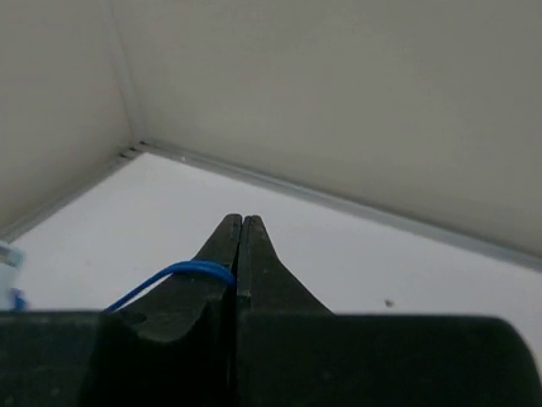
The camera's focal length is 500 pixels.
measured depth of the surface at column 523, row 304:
25 inches
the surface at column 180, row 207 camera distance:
33 inches
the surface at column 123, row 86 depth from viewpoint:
39 inches
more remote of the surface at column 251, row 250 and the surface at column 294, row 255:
the surface at column 294, row 255
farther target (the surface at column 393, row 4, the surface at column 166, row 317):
the surface at column 393, row 4
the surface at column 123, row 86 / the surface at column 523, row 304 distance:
32 inches
